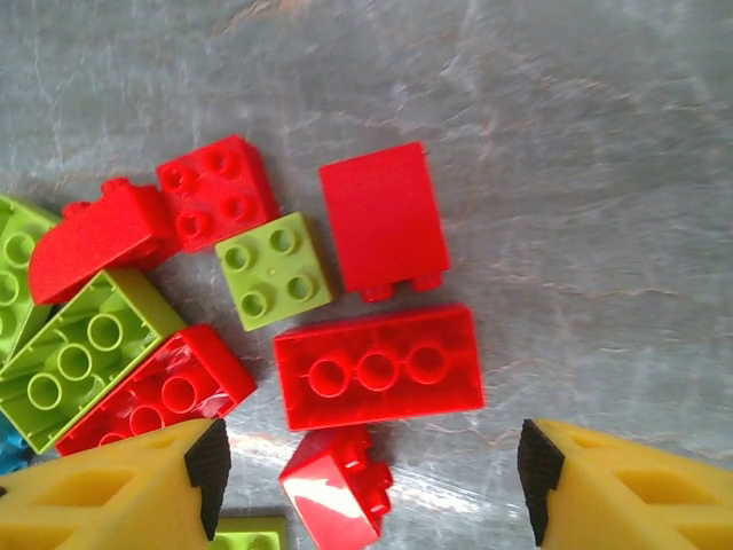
From the camera's point of view, which way should the gripper move to get away from the lime green lego at (118, 320), right or left?

right

Suppose the photo is turned upside down. Does the lime green lego at (118, 320) end up nearer the bottom than the lime green brick at (253, 533)?

yes

Which side of the lime green lego at (118, 320), left or right in the image, would need padding to protect it from a sideways knock against the lime green brick at (253, 533)?

right

